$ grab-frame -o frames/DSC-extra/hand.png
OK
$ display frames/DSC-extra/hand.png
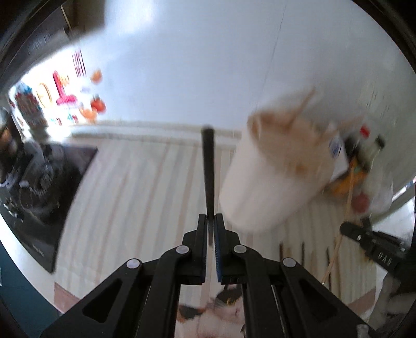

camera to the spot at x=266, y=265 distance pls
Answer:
2.7in
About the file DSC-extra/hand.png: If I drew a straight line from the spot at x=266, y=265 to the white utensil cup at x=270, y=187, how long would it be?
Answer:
6.3in
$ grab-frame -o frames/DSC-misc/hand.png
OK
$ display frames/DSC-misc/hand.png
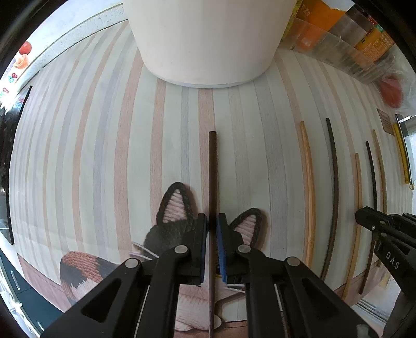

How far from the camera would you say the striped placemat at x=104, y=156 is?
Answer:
5.6in
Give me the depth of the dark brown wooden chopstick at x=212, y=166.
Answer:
5.7in
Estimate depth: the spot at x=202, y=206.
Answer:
5.7in
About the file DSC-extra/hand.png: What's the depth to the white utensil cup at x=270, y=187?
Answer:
8.4in
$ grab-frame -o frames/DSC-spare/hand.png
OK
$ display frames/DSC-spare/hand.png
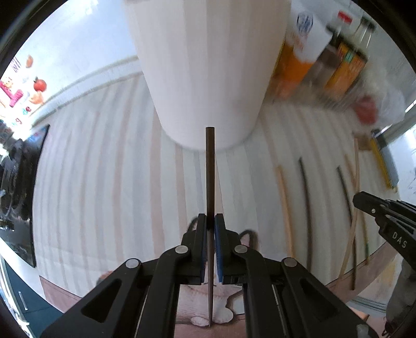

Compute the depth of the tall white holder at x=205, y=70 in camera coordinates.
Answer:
4.3in
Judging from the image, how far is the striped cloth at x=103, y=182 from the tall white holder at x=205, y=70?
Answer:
8.7in
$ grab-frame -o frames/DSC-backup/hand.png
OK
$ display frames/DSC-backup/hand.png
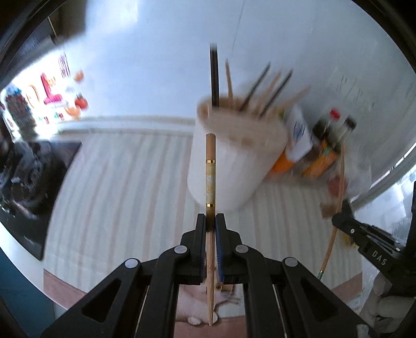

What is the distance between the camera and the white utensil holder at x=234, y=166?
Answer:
8.1in
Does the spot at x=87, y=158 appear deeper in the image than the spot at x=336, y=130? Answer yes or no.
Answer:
yes
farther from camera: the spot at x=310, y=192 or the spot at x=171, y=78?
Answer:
the spot at x=310, y=192
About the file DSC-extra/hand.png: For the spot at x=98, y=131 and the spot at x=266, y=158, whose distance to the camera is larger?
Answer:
the spot at x=98, y=131
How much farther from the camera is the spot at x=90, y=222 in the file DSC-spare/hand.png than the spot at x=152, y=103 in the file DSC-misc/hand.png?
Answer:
1.9in
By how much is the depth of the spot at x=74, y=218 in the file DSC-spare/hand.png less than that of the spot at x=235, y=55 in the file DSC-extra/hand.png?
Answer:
2.2in
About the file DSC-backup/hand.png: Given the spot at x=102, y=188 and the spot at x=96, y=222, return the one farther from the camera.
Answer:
the spot at x=102, y=188
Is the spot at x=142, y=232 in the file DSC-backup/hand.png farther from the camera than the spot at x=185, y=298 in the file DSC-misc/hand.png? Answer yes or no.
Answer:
yes
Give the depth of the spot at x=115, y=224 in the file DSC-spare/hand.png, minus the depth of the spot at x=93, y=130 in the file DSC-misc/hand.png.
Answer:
2.2in
